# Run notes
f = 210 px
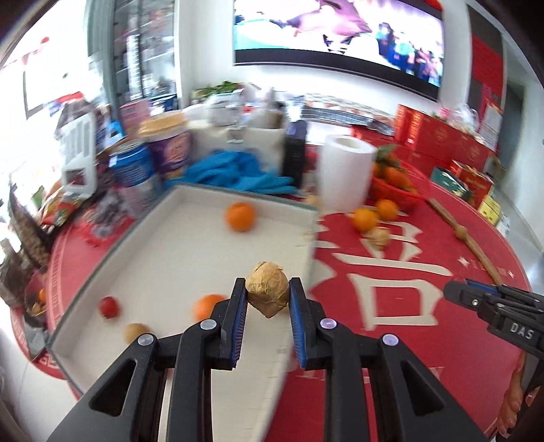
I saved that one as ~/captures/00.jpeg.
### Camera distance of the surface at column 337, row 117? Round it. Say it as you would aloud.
one hundred twenty-nine centimetres

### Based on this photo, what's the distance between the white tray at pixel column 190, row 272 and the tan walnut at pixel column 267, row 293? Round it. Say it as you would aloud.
fourteen centimetres

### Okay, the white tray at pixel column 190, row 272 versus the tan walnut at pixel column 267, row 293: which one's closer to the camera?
the tan walnut

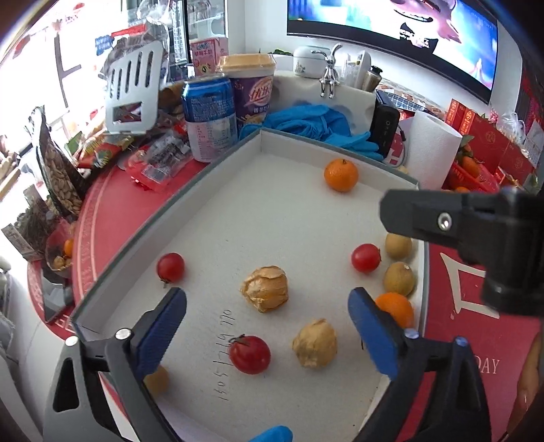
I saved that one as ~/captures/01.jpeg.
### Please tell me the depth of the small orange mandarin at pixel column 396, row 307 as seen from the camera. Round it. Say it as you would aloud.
ten centimetres

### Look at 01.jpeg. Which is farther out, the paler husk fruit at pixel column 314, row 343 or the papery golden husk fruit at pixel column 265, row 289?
the papery golden husk fruit

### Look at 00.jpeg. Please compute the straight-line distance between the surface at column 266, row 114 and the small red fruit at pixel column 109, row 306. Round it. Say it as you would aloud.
thirty-one centimetres

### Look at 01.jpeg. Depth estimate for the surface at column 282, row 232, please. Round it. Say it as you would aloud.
eighteen centimetres

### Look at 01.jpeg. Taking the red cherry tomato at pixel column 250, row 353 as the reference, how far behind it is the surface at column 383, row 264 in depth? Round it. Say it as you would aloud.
six centimetres

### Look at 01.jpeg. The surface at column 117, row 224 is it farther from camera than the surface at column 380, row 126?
no

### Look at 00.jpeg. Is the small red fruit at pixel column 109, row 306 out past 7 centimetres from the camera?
yes

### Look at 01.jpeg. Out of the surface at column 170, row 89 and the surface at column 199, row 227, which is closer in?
the surface at column 199, row 227

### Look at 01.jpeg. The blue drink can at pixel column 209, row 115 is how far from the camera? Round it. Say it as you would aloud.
twenty centimetres

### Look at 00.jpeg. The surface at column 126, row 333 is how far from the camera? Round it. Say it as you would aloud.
thirteen centimetres

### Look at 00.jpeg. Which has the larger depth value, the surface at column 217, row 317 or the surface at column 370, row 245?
the surface at column 370, row 245

